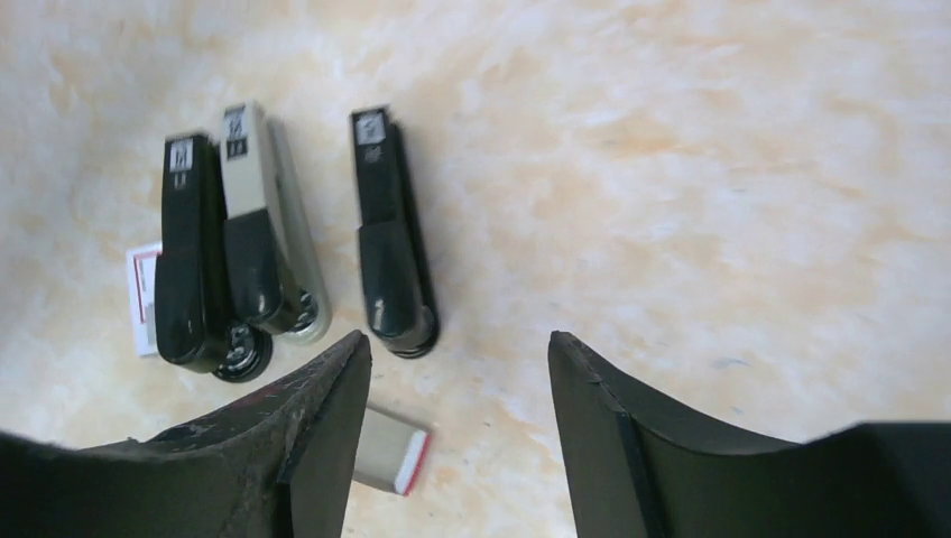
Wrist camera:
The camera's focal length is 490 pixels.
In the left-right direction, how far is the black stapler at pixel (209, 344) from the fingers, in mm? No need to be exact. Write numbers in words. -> One hundred thirty-two millimetres left.
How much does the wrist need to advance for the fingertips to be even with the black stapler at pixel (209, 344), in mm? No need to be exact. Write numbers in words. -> Fifty millimetres.
